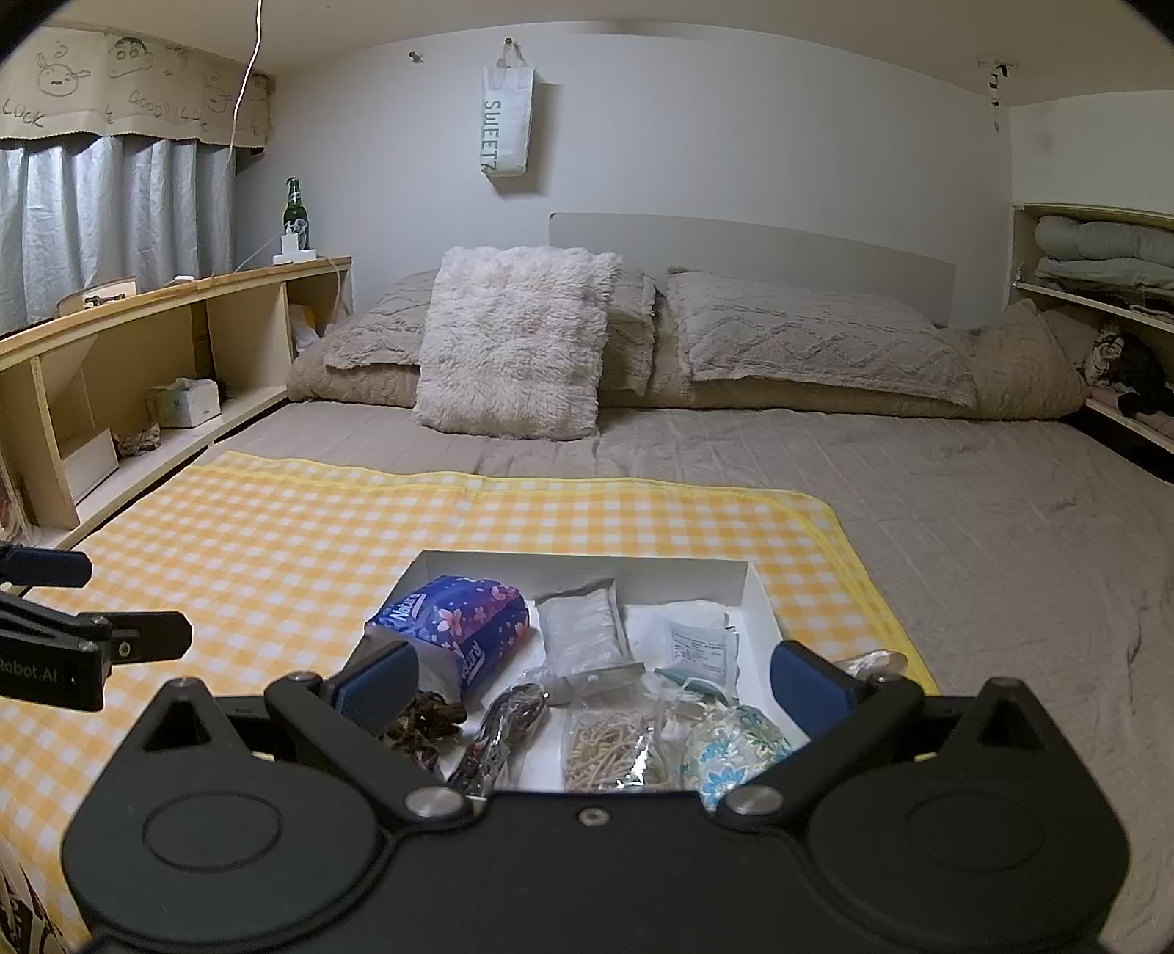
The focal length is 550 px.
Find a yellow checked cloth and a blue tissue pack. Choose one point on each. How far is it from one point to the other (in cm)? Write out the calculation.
Yellow checked cloth: at (279, 558), depth ~ 55.9 cm
Blue tissue pack: at (462, 624), depth ~ 38.9 cm
Gap across the image ~ 27.4 cm
Depth gap = 55.9 - 38.9 = 17.0 cm
Distance = sqrt(gap across the image**2 + depth gap**2) = sqrt(27.4**2 + 17.0**2) = 32.2 cm
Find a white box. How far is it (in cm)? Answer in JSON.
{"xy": [646, 581], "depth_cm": 50.4}
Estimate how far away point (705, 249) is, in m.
1.272
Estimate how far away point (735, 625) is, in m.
0.480
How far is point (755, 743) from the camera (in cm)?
29.9
